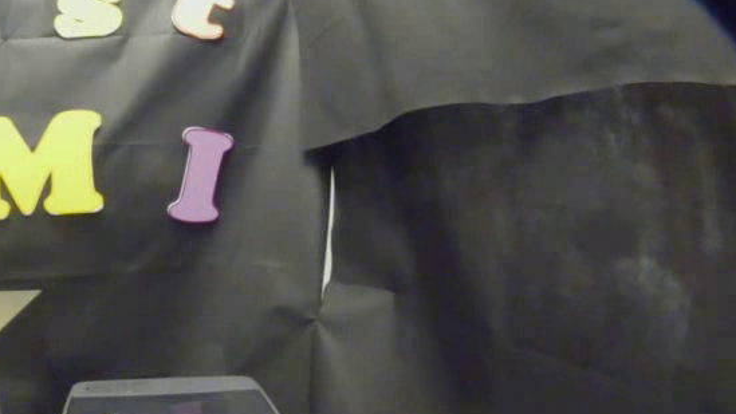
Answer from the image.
Question: depth of the spot at pixel (237, 307)
In m, please.
Answer: roughly 0.980 m

Question: does the spot at pixel (485, 119) exceed 0.5 m in distance from the camera
True or false?
Answer: true

Question: Need depth of the spot at pixel (162, 260) from the camera. In m, please.
Answer: roughly 0.885 m

